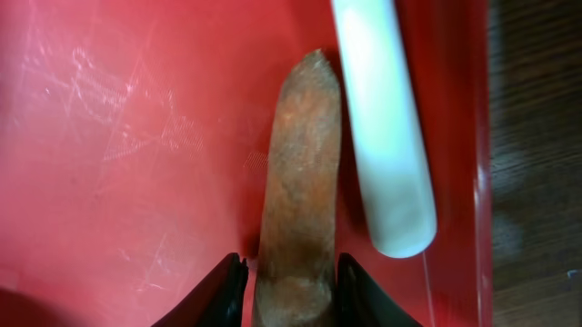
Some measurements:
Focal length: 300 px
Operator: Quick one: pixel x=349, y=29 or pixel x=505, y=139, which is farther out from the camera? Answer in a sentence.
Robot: Out of pixel x=505, y=139 and pixel x=349, y=29, the one further from the camera is pixel x=505, y=139.
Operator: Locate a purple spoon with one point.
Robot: There isn't a purple spoon in this view.
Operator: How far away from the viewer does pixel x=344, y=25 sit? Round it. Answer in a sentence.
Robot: From the viewpoint of this photo, pixel x=344, y=25 is 7 cm away.
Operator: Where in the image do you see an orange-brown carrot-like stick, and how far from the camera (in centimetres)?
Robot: x=300, y=154, 8 cm
